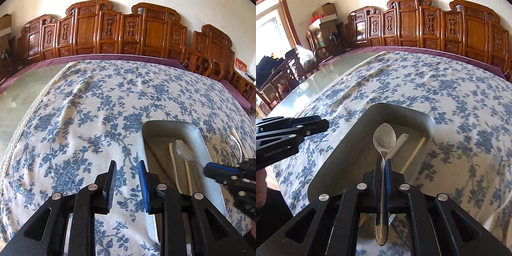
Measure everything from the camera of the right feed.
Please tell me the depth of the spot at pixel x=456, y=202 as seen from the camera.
Roughly 0.136 m.

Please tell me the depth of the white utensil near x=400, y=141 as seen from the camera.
Roughly 0.225 m.

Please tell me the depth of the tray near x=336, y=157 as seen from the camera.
Roughly 0.179 m.

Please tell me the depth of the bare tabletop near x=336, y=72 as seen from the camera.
Roughly 0.558 m.

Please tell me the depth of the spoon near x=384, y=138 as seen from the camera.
Roughly 0.157 m.

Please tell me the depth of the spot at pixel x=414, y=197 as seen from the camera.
Roughly 0.067 m.

